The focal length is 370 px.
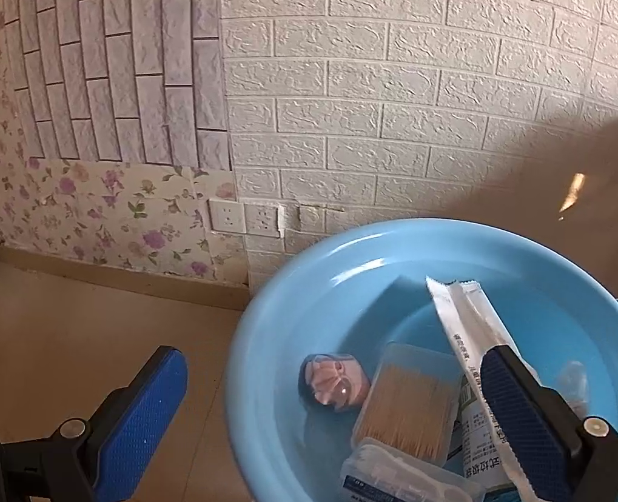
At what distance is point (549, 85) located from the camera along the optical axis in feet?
1.728

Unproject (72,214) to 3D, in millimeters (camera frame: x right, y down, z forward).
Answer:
(-704, -104, 945)

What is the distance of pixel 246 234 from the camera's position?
2.867 ft

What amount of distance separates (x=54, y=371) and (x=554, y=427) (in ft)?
3.961

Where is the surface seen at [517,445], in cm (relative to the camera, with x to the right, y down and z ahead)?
(5.4, 5.2, 7.8)

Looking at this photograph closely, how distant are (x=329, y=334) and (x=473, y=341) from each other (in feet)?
0.323

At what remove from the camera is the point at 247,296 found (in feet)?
3.323

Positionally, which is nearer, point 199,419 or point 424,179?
point 424,179

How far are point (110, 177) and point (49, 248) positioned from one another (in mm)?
492

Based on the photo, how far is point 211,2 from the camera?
546 millimetres

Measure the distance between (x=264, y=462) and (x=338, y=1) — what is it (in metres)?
0.635

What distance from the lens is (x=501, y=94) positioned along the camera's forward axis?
0.564 metres

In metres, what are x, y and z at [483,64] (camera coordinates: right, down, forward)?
(0.298, -0.325, 0.539)

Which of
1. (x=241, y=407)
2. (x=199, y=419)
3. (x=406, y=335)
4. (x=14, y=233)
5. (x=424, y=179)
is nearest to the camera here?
(x=241, y=407)

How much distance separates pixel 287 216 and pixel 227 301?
14.07 inches

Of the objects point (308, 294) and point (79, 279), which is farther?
point (79, 279)

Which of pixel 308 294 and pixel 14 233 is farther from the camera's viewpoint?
pixel 14 233

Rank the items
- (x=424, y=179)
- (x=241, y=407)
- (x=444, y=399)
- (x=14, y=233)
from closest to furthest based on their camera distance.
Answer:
(x=241, y=407)
(x=444, y=399)
(x=424, y=179)
(x=14, y=233)

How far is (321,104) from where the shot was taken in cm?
64.7

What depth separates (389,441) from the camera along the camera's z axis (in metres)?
0.198

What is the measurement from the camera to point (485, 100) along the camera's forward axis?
57.9 centimetres

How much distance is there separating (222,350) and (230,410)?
33.85 inches

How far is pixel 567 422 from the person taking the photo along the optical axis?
6.4 centimetres
